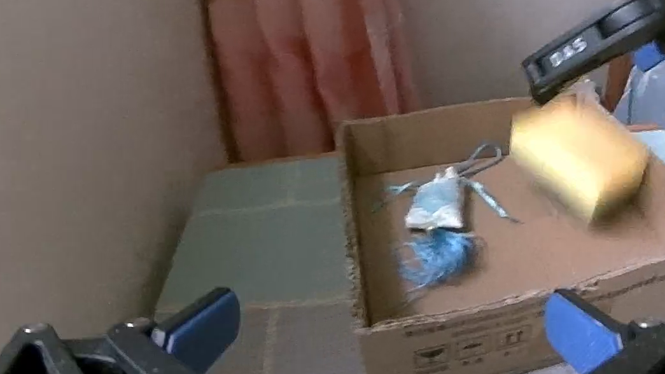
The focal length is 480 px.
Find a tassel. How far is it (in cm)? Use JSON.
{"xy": [441, 254], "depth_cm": 34.3}
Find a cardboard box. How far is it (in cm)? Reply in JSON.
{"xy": [653, 263], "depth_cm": 24.8}
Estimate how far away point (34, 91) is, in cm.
24.5
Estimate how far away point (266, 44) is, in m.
0.699
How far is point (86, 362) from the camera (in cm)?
7.9
